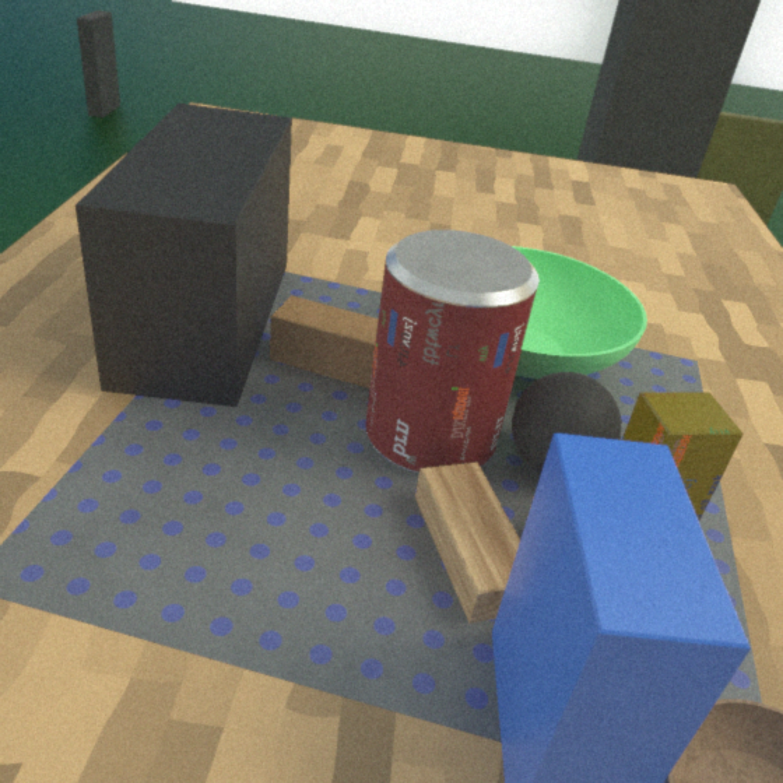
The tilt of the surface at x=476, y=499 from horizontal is 0°.
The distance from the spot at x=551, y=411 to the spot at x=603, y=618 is 18.8 centimetres.
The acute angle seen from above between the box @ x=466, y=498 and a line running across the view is 74°.
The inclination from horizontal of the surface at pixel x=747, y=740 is 51°.
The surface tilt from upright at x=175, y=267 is 0°.
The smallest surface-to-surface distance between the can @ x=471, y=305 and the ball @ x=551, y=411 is 0.4 centimetres.
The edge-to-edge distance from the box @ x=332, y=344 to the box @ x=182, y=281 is 0.9 centimetres.
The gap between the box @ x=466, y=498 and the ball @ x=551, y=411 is 2.7 centimetres.
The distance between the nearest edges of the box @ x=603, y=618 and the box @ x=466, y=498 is 0.6 centimetres.
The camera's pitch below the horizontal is 36°.
